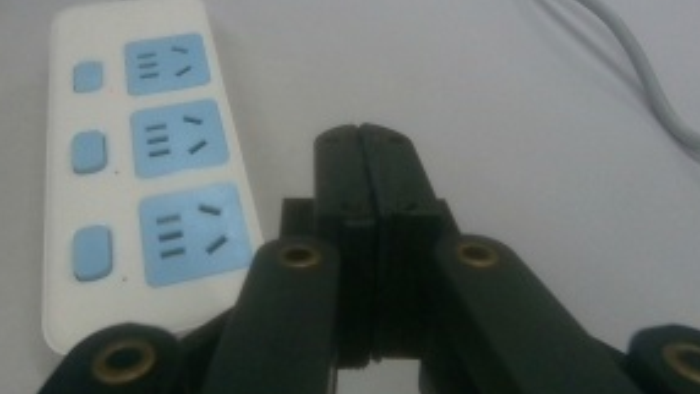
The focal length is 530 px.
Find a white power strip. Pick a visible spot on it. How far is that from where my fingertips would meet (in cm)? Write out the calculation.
Where the fingertips would meet: at (352, 163), depth ≈ 11.2 cm
White power strip: at (152, 238), depth ≈ 17.7 cm
Forward = object depth − fingertip depth = 17.7 − 11.2 = 6.5 cm
Right of the fingertips ≈ -6.1 cm
Down from the fingertips ≈ 2.9 cm
Straight-line distance = √(forward² + right² + down²) = √(6.5² + (-6.1)² + 2.9²) = 9.4 cm
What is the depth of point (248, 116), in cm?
25.3
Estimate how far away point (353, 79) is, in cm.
27.1
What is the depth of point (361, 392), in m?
0.180
